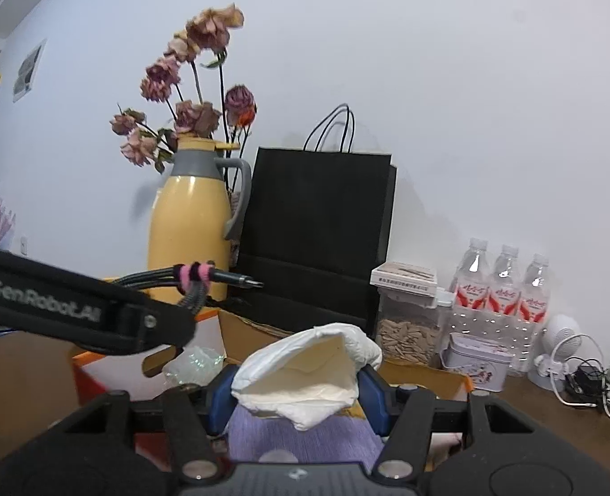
Seen from the camera, the surface at (474,40) lies at a depth of 524mm.
The surface at (269,409) lies at roughly 110mm from the camera.
From the viewpoint of this photo, the surface at (264,364) is 114mm away.
The surface at (455,49) appears at a camera distance of 543mm.
The distance between the lens and the surface at (263,74) is 697mm.
Straight-line distance, the surface at (269,409) to the surface at (443,410): 62mm.
The surface at (300,117) appears at a camera distance of 670mm.
The image puts the surface at (443,410) at a depth of 85mm.
